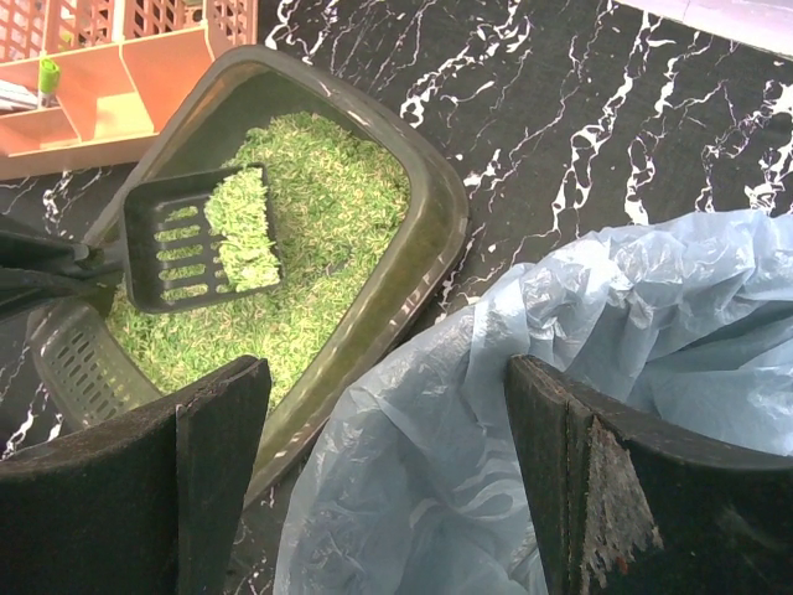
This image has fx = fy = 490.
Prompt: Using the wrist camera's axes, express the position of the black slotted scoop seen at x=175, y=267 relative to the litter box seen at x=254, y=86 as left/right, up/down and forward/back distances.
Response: Left by 47 mm / down by 154 mm / back by 42 mm

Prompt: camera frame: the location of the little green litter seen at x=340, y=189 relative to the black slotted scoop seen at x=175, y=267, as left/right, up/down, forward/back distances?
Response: Right by 116 mm / up by 73 mm / forward by 66 mm

